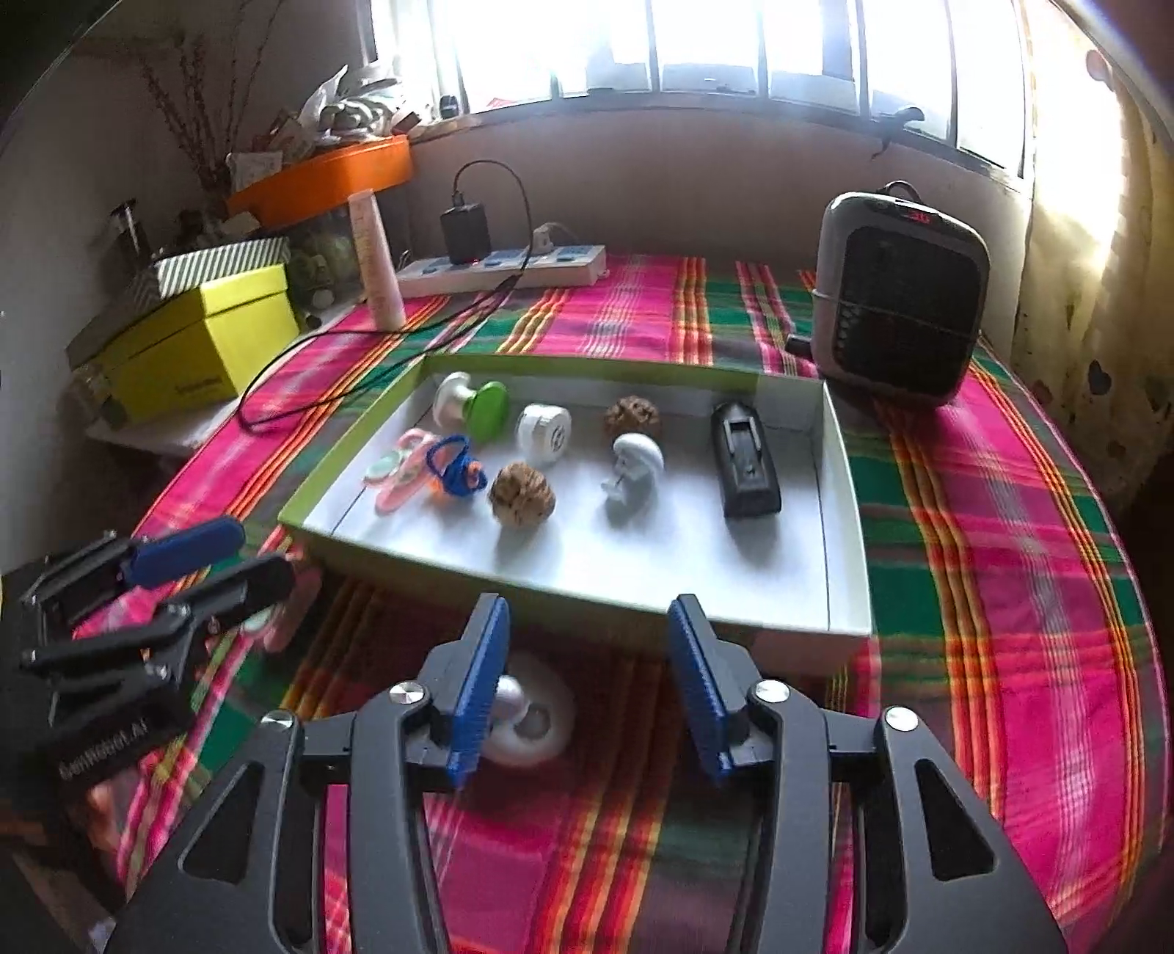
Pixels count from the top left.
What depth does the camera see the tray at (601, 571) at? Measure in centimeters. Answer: ~18.5 cm
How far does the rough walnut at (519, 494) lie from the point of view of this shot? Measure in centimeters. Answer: ~18.4 cm
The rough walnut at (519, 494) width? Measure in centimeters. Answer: ~2.6 cm
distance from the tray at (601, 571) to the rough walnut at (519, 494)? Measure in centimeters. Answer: ~4.6 cm
